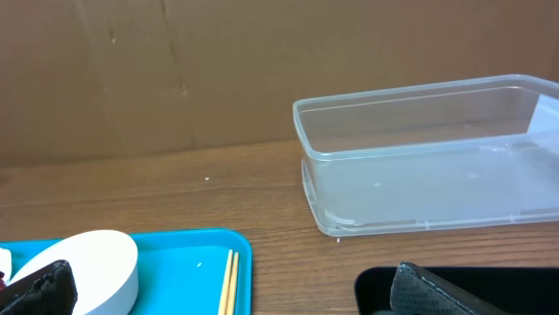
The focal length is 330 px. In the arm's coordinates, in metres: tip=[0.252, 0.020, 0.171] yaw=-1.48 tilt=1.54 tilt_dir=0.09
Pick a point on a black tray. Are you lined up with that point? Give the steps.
Black tray: pixel (523, 290)
Going straight down, the gripper lands: below the picture
Offset right in the picture ≈ 0.197 m
Offset up in the picture ≈ 0.109 m
Picture right, in the arm's axes = (cos(yaw), sin(yaw)) = (cos(-1.48), sin(-1.48)) = (0.091, -0.996)
Picture up, in the arm's axes = (-sin(yaw), cos(yaw)) = (0.996, 0.091)
Move = offset right × picture right + offset up × picture up = 0.197 × (0.091, -0.996) + 0.109 × (0.996, 0.091) = (0.126, -0.186) m
Target = tip + move = (0.252, 0.020) + (0.126, -0.186) = (0.378, -0.166) m
Distance to move = √(0.126² + (-0.186)²) = 0.225 m
Lined up (within 0.02 m)? 0.225 ≥ 0.02, so no
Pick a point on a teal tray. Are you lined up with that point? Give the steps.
Teal tray: pixel (184, 256)
Going straight down, the gripper lands: below the picture
Offset right in the picture ≈ -0.084 m
Offset up in the picture ≈ 0.217 m
Picture right, in the arm's axes = (cos(yaw), sin(yaw)) = (cos(-1.48), sin(-1.48)) = (0.091, -0.996)
Picture up, in the arm's axes = (-sin(yaw), cos(yaw)) = (0.996, 0.091)
Move = offset right × picture right + offset up × picture up = -0.084 × (0.091, -0.996) + 0.217 × (0.996, 0.091) = (0.208, 0.103) m
Target = tip + move = (0.252, 0.020) + (0.208, 0.103) = (0.460, 0.123) m
Distance to move = √(0.208² + 0.103²) = 0.232 m
Lined up (within 0.02 m)? 0.232 ≥ 0.02, so no
